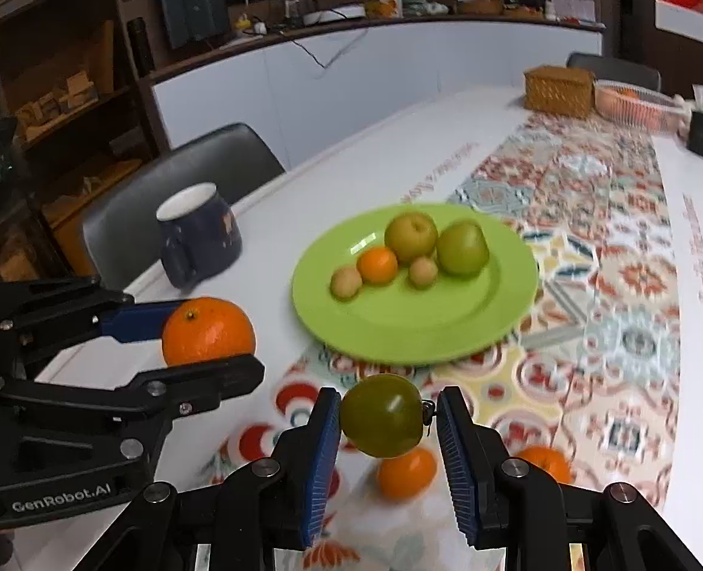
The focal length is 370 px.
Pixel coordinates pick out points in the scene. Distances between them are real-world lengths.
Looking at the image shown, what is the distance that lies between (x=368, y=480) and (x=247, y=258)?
0.972 feet

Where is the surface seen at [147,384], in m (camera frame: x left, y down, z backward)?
(0.066, 0.031, -0.103)

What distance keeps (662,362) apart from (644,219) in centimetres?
23.7

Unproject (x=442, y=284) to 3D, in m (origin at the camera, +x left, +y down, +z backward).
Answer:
(-0.080, -0.001, -0.321)

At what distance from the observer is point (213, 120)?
37.79 inches

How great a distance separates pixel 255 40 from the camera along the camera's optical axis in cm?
94.9

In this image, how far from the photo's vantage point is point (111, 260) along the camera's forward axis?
0.451 m

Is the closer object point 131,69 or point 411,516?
point 411,516

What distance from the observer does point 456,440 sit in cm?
8.7

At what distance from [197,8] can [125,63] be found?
19.43 inches

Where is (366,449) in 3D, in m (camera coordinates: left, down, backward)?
(-0.004, 0.054, -0.114)

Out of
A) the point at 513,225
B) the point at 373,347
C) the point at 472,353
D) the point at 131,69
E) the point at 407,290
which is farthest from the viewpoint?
the point at 131,69

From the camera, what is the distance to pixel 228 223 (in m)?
0.395

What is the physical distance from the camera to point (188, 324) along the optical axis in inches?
5.47

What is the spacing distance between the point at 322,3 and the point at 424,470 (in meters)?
2.075

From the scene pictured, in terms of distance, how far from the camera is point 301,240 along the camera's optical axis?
0.429m

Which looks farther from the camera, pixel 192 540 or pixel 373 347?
pixel 373 347

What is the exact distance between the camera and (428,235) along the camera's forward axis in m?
0.321

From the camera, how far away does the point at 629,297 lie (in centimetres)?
27.0

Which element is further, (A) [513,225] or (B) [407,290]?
(A) [513,225]

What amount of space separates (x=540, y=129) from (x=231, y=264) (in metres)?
0.624

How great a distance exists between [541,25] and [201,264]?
1875mm

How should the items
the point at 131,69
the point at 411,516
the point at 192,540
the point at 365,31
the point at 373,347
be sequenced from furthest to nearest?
1. the point at 365,31
2. the point at 131,69
3. the point at 373,347
4. the point at 411,516
5. the point at 192,540
